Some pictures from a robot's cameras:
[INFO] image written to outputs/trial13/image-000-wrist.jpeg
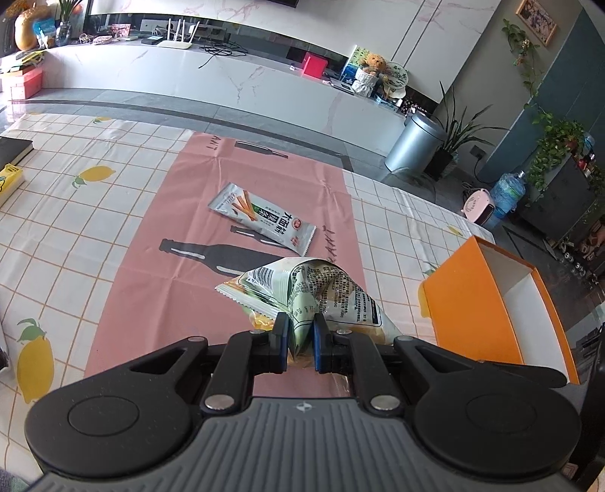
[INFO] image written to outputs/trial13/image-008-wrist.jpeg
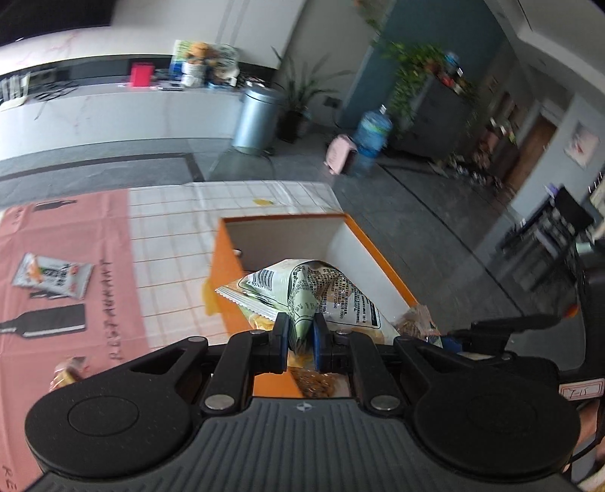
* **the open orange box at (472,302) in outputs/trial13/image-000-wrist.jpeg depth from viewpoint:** 30 centimetres
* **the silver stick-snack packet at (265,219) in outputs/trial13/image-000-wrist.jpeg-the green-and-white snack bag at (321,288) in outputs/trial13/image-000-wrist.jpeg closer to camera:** The green-and-white snack bag
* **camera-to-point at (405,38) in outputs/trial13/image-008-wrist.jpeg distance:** 185 centimetres
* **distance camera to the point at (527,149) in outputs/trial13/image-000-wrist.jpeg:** 187 centimetres
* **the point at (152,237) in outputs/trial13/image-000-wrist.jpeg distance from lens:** 29 centimetres
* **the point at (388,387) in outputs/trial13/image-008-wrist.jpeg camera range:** 6 centimetres
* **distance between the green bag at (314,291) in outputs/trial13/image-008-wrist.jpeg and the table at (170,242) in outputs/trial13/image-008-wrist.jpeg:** 35 centimetres
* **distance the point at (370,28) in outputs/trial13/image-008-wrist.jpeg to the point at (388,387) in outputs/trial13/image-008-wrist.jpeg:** 255 centimetres
